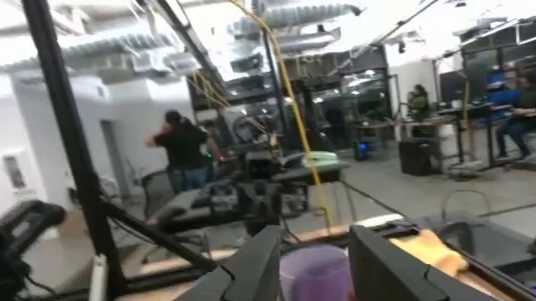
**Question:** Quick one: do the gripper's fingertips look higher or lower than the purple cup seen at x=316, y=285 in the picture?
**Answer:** higher

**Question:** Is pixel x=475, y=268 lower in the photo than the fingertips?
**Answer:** yes

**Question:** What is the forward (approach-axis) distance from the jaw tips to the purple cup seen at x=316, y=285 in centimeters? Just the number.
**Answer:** 13.7

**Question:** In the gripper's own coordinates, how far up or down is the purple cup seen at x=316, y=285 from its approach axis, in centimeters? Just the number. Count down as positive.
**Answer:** 12.6

